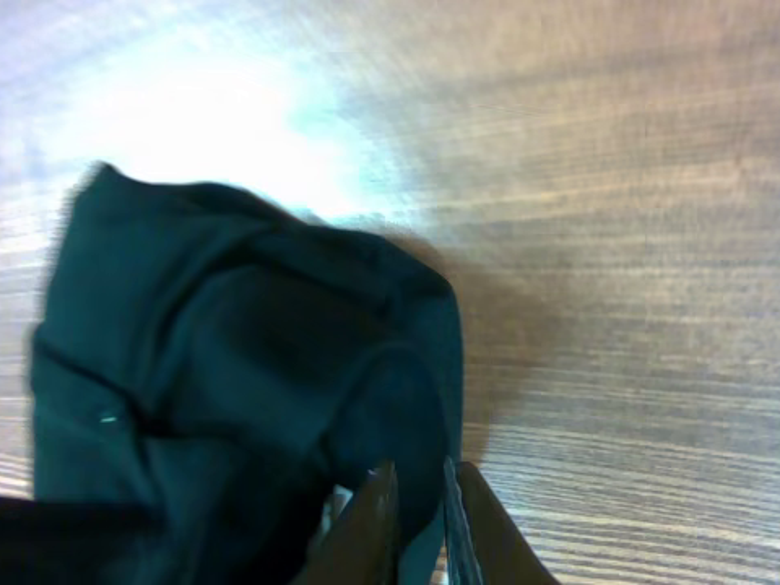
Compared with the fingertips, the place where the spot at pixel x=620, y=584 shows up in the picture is lower.
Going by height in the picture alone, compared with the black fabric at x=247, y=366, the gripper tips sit lower.
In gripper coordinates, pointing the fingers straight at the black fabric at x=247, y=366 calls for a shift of 72 mm to the left and 40 mm down.
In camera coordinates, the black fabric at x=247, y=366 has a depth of 204 mm.
